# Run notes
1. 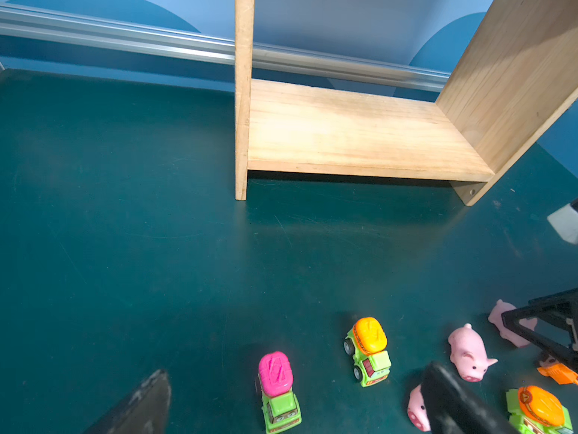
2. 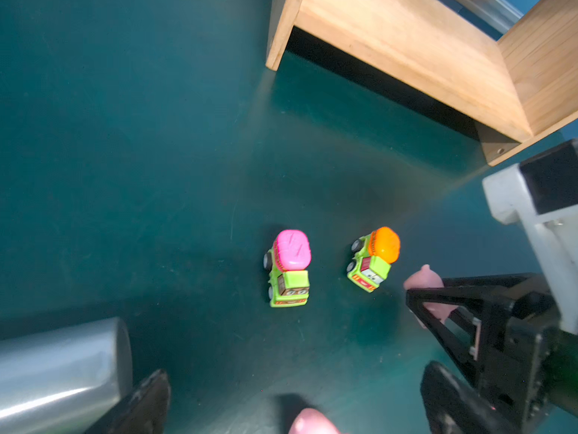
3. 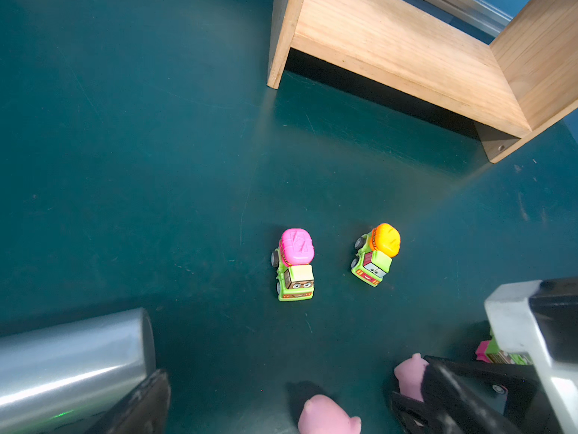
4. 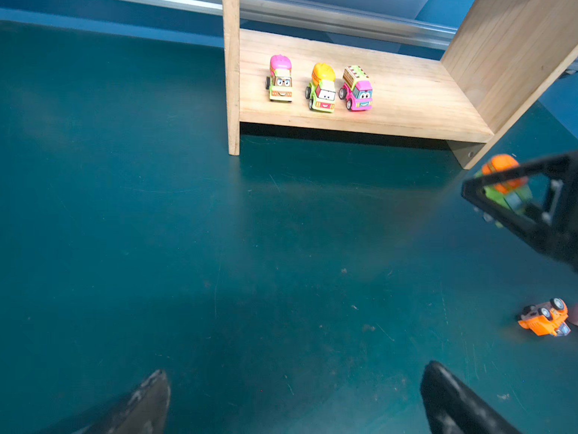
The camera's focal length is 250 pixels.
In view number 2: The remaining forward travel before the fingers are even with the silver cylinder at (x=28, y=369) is 1.2 centimeters.
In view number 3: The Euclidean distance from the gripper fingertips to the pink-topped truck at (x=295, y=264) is 10.7 centimeters.
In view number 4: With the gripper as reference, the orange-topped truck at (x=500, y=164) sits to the right.
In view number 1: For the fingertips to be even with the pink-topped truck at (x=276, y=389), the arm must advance 6.3 centimeters.
